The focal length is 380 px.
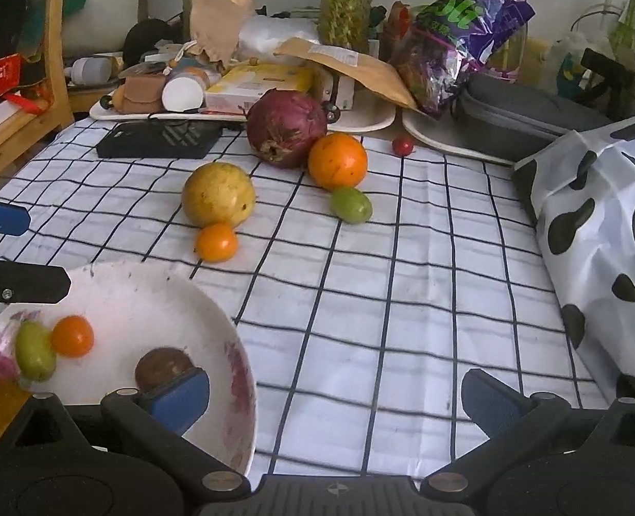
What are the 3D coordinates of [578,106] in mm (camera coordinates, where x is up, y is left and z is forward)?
(196, -321, 374)

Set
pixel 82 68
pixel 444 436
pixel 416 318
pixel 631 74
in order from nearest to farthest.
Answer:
pixel 444 436 → pixel 416 318 → pixel 631 74 → pixel 82 68

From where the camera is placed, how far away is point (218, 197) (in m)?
0.273

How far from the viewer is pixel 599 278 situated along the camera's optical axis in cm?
24.0

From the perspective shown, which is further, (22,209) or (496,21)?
(496,21)

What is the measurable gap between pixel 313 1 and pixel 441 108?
0.704 m

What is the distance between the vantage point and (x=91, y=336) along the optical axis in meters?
0.209

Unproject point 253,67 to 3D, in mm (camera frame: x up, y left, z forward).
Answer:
(263, 90, 483)

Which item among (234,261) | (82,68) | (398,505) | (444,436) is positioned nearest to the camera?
(398,505)

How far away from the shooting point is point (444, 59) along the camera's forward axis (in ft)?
1.299

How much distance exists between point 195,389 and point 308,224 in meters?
0.214

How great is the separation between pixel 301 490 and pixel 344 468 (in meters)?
0.143

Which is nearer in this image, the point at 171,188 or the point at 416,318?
the point at 416,318

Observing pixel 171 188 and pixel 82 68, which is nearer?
pixel 171 188

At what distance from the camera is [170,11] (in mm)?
906

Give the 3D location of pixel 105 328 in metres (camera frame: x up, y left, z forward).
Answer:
(-0.045, 0.141, 0.224)

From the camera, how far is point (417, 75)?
1.369ft

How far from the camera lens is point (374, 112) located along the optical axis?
0.459m

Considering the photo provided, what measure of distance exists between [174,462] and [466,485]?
2.03 inches

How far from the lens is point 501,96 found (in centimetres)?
36.0

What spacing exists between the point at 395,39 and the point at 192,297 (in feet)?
2.505

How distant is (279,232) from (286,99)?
0.126 m

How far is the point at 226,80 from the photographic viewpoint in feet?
1.509
